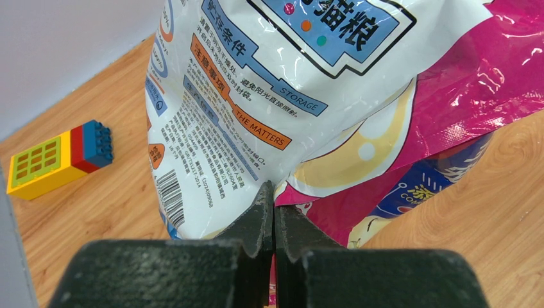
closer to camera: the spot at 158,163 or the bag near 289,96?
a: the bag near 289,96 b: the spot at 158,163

a

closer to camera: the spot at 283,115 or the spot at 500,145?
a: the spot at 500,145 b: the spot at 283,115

b

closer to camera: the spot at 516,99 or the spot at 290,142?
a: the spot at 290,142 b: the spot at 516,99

b

